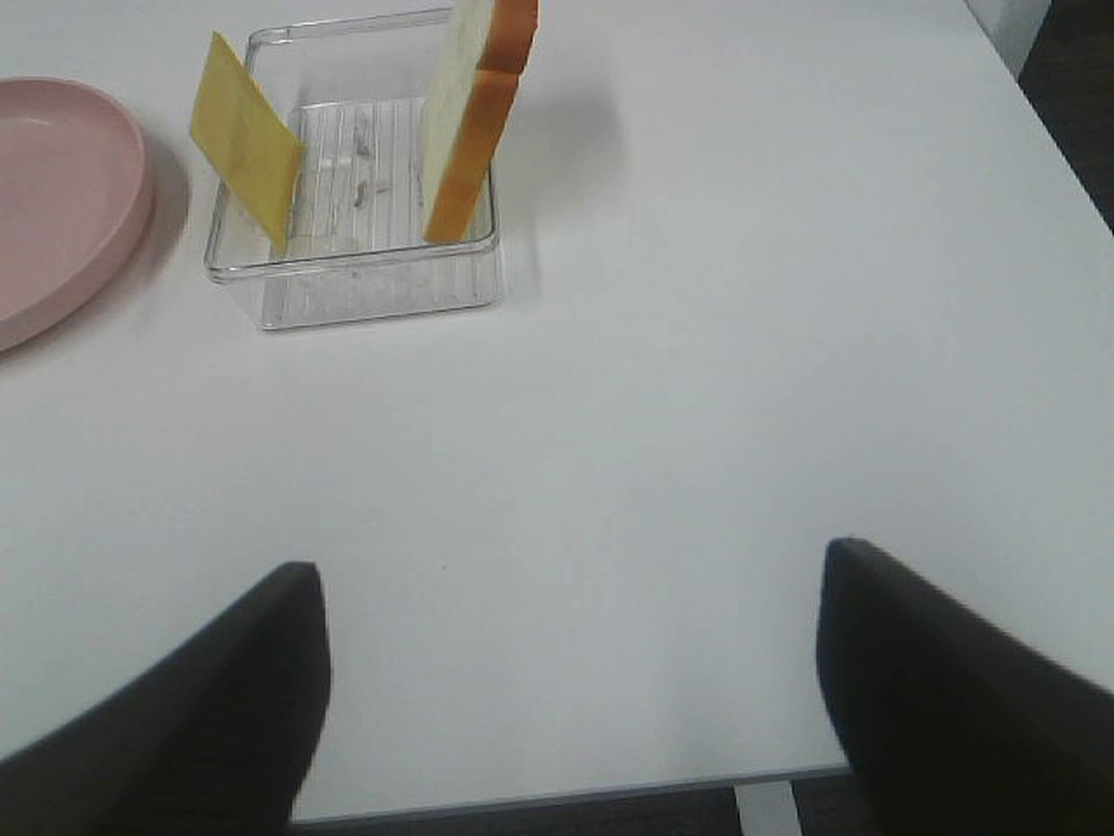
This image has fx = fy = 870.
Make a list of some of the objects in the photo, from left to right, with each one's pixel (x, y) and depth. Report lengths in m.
- pink plate: [77, 185]; 0.490 m
- yellow cheese slice: [234, 124]; 0.436 m
- clear plastic container: [352, 93]; 0.525 m
- bread slice: [472, 91]; 0.379 m

